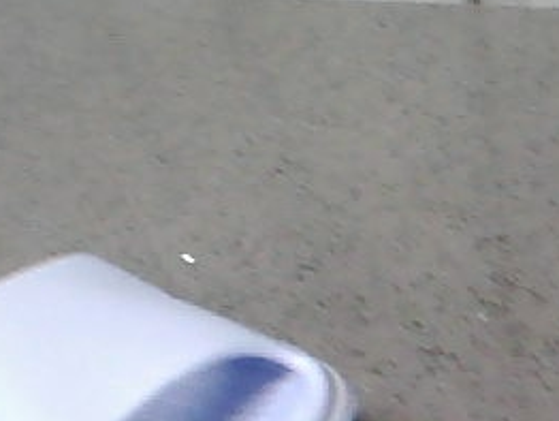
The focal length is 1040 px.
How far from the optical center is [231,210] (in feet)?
1.587

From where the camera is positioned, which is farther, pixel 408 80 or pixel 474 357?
pixel 408 80

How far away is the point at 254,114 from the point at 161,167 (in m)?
0.057

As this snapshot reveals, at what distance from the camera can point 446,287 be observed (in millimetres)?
398

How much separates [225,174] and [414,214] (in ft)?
0.357

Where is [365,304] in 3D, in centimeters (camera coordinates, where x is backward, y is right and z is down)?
(-40.4, 3.3, 3.6)

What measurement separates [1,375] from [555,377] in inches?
7.05

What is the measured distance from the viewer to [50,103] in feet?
2.042

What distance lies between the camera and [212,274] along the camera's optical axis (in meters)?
0.447

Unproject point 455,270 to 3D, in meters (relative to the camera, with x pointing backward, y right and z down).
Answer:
(-0.405, 0.069, 0.023)

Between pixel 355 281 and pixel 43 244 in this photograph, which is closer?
pixel 355 281

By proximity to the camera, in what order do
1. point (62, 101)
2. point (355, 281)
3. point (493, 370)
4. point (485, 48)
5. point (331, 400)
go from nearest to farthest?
point (331, 400) → point (493, 370) → point (355, 281) → point (485, 48) → point (62, 101)

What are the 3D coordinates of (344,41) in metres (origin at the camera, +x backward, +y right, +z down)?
(-0.586, 0.036, -0.093)

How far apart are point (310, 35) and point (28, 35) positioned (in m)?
0.209

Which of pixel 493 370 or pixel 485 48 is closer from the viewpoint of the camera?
pixel 493 370

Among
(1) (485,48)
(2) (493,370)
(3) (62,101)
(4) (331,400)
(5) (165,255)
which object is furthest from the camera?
(3) (62,101)

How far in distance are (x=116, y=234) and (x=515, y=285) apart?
0.643ft

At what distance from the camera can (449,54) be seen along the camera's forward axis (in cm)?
54.1

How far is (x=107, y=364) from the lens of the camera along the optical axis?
0.279 m

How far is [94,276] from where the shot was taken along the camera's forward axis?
1.044ft

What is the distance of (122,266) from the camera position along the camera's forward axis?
1.548 feet

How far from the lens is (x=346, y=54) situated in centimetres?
57.2

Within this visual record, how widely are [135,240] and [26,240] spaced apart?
59 mm
